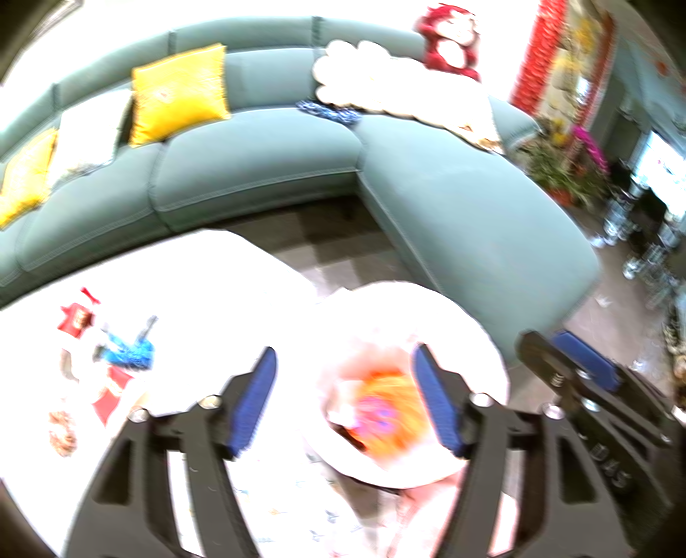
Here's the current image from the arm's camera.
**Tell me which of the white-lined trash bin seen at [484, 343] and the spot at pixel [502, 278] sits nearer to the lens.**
the white-lined trash bin seen at [484, 343]

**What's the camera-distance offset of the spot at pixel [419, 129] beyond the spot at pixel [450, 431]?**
roughly 0.818 m

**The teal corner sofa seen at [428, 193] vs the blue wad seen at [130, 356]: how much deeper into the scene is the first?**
roughly 0.397 m

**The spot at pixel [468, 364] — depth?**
roughly 0.326 m

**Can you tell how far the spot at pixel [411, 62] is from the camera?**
roughly 0.992 m

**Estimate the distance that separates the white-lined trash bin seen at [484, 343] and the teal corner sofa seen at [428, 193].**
roughly 0.455 m

